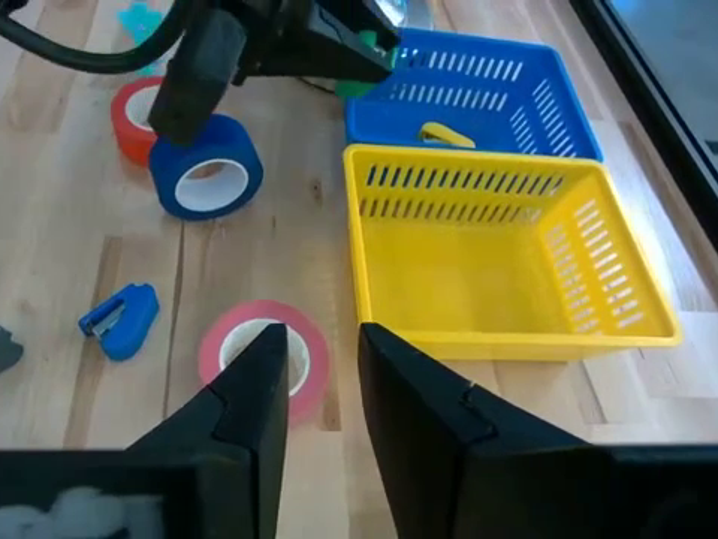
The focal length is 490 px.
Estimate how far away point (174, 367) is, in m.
0.249
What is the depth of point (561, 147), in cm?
31.2
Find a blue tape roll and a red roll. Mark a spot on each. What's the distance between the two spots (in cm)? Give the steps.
Blue tape roll: at (198, 199), depth ≈ 28.6 cm
Red roll: at (132, 102), depth ≈ 31.4 cm
Gap in the image plane ≈ 8.2 cm
Depth gap = 31.4 - 28.6 = 2.8 cm
Total distance = √(gap in the image plane² + depth gap²) = √(8.2² + 2.8²) = 8.7 cm
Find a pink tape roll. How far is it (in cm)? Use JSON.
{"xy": [246, 321], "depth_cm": 24.0}
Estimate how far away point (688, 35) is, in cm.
220.8
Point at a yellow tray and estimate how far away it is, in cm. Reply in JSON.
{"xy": [501, 270], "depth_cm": 30.1}
